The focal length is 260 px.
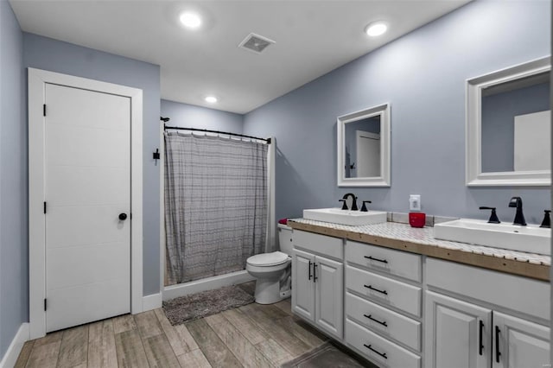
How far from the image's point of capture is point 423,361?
137 cm

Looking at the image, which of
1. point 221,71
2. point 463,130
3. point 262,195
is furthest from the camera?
point 262,195

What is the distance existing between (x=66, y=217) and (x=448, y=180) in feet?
9.68

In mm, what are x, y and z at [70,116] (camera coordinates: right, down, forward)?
(-1718, -565, 2195)

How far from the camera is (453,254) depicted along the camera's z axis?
1240 mm

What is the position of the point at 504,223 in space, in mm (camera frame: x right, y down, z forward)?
(1313, 227, 1519)

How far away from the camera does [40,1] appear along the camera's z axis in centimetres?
172

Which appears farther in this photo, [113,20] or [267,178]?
[267,178]

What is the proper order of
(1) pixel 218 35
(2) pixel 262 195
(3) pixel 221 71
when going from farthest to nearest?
1. (2) pixel 262 195
2. (3) pixel 221 71
3. (1) pixel 218 35

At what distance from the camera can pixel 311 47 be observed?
7.52 feet

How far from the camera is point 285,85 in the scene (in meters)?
3.12

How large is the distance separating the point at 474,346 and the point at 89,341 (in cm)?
251

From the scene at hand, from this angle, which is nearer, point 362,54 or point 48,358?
point 48,358

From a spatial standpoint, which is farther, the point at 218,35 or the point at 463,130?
the point at 218,35

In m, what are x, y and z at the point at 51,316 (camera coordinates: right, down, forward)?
(-1.81, 1.07, 2.12)

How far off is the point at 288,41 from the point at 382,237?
1713 mm

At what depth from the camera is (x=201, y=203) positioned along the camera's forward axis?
298 cm

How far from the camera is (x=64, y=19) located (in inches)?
74.9

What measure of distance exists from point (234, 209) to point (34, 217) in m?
1.80

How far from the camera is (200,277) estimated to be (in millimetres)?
2969

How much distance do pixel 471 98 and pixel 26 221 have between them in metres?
3.31

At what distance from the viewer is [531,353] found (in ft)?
3.38

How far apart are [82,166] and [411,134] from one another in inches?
107
